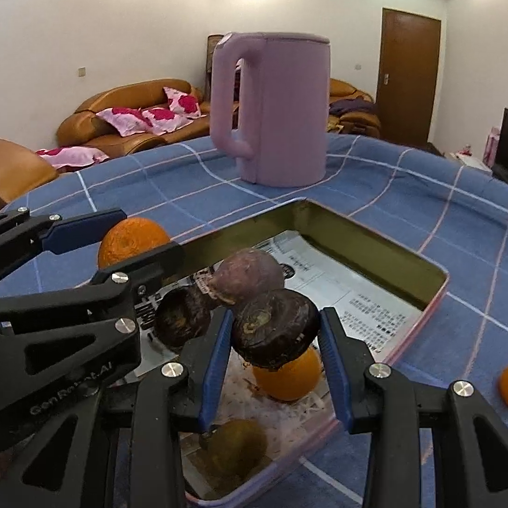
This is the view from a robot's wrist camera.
Find the true width of the dark wrinkled fruit at (275, 327).
Answer: 0.037 m
What's the depth of the blue checked cloth in this frame?
Answer: 0.256 m
i need the depth for the greenish-brown fruit at (234, 447)
Answer: 0.104 m
